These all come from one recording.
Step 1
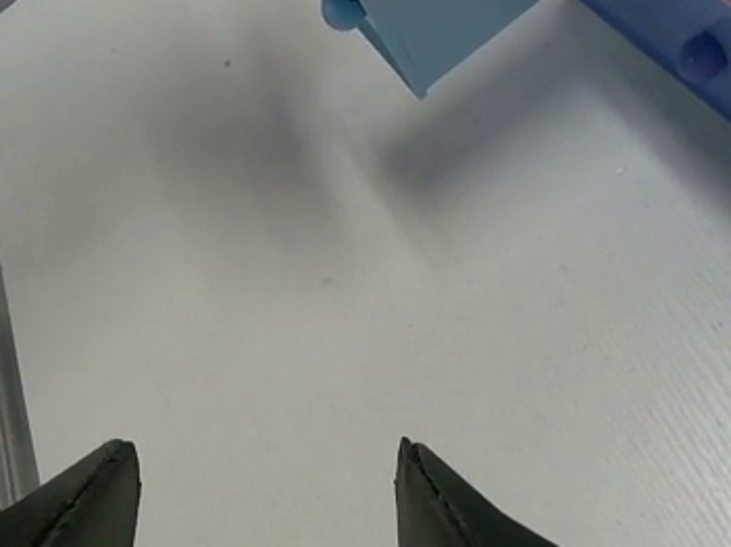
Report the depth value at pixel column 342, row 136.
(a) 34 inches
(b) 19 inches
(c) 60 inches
(b) 19 inches

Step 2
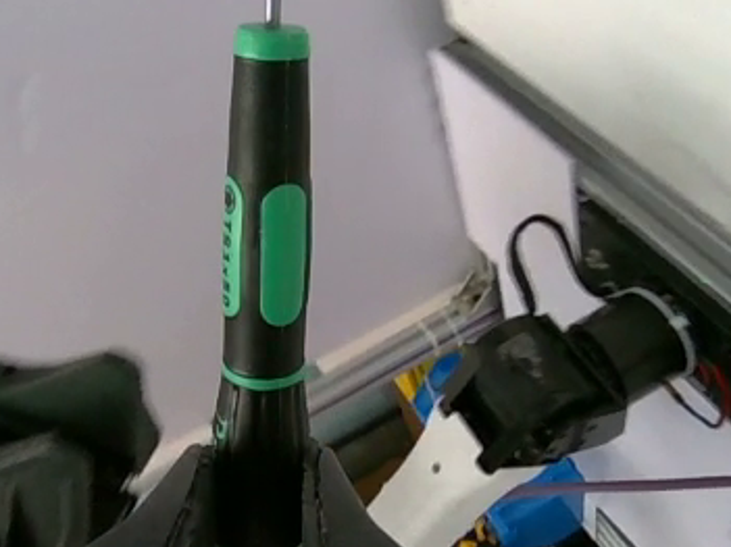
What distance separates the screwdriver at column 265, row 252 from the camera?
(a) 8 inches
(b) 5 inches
(b) 5 inches

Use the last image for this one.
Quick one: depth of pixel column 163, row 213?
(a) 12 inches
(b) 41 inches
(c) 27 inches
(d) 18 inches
(c) 27 inches

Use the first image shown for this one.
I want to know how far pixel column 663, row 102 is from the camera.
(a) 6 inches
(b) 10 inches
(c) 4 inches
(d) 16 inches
(d) 16 inches

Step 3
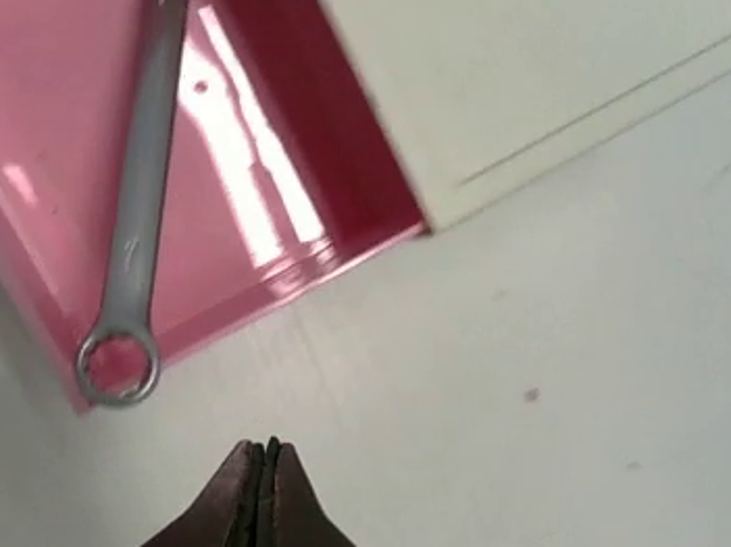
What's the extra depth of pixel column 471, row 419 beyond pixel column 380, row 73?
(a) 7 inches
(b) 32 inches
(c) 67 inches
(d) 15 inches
(a) 7 inches

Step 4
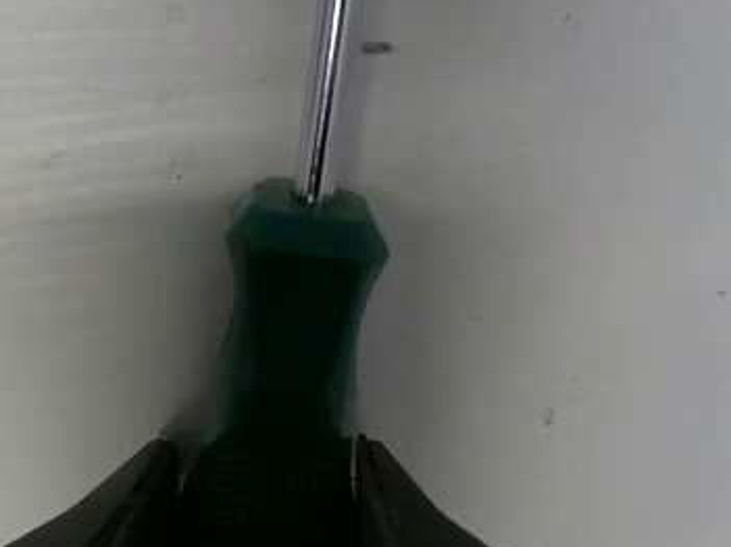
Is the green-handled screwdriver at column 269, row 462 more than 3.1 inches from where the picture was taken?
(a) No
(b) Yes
(b) Yes

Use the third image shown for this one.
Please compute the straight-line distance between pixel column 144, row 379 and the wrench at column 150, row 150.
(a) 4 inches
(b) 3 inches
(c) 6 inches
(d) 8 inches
(b) 3 inches

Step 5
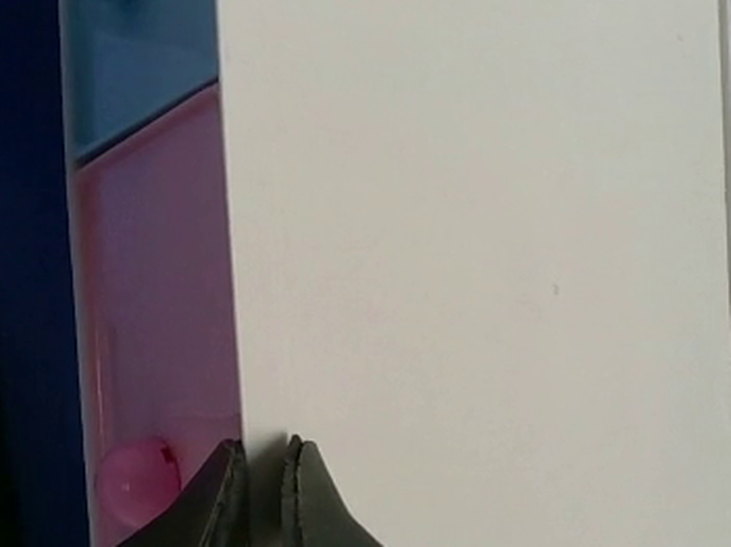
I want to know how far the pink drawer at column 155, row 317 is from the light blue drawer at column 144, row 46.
2 inches

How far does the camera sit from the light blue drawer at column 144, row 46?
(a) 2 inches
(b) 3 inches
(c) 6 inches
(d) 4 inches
(c) 6 inches

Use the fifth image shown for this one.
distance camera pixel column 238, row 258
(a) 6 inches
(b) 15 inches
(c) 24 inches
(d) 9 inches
(a) 6 inches

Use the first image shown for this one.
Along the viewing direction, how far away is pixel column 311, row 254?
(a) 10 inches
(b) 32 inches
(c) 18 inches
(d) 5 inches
(c) 18 inches

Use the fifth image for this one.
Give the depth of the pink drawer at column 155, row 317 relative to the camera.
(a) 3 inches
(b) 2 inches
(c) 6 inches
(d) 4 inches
(c) 6 inches

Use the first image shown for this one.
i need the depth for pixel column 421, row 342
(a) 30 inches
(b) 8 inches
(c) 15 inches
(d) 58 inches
(c) 15 inches

